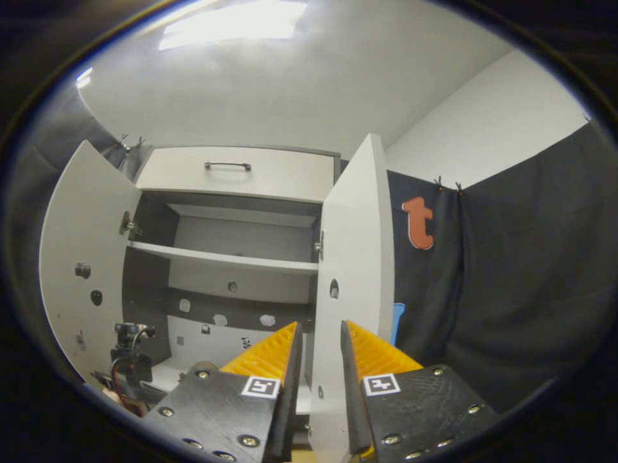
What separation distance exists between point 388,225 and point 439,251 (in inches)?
30.84

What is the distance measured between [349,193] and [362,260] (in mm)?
116

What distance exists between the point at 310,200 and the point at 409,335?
70.5 centimetres

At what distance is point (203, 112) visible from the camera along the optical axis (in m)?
1.672

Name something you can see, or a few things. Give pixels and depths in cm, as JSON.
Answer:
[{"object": "drawer", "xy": [235, 170], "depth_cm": 44.4}]

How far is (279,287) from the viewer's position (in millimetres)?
648

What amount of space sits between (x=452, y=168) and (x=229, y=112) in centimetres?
219.3

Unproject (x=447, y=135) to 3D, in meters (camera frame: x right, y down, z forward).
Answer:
(1.229, -1.003, 1.371)

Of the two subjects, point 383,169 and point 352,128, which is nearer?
point 383,169

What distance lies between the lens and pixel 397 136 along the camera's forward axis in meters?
2.163

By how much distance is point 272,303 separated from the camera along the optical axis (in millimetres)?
628

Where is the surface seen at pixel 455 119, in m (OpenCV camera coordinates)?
(1.334, -1.196, 1.288)

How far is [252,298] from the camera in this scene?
0.623 meters

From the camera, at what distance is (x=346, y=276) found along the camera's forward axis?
25.3 cm

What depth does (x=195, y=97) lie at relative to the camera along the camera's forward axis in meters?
1.428

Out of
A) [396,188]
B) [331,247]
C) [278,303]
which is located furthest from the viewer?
[396,188]

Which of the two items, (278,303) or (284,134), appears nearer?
(278,303)

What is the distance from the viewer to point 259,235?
670mm
